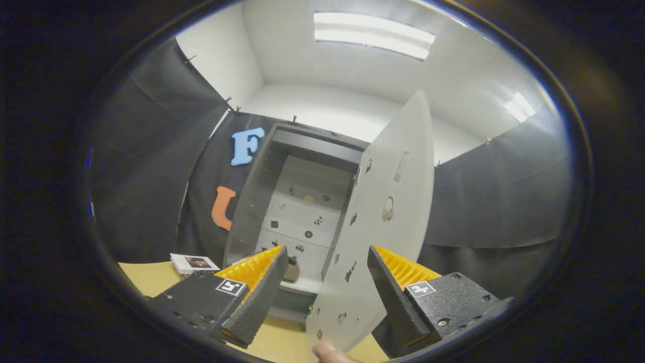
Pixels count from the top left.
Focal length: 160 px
extra camera distance the shoe cabinet located at (x=302, y=201) compared to the spot at pixel (x=274, y=253) (millimetres) = 668
spatial distance the spot at pixel (x=287, y=170) to the shoe cabinet located at (x=302, y=201) (millimetres) = 210
lens-to-spot at pixel (x=277, y=235) distance (millimetres) = 736
distance camera to the spot at pixel (x=320, y=236) (millimetres) = 751
distance from camera to the spot at pixel (x=321, y=144) (millimetres) = 595
depth order the spot at pixel (x=254, y=285) vs the spot at pixel (x=335, y=188) - farther = spot at pixel (x=335, y=188)
the spot at pixel (x=287, y=170) z-depth (millimetres) = 840
straight-line distance the spot at pixel (x=274, y=253) to the spot at pixel (x=277, y=235) (millimetres) = 675
